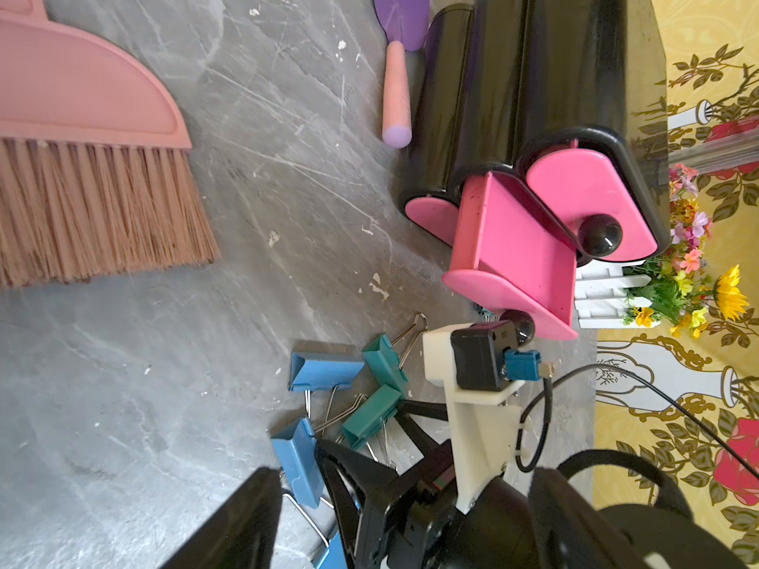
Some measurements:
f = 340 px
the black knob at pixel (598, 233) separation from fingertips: 23.4 centimeters
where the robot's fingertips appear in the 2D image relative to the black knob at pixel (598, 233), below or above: below
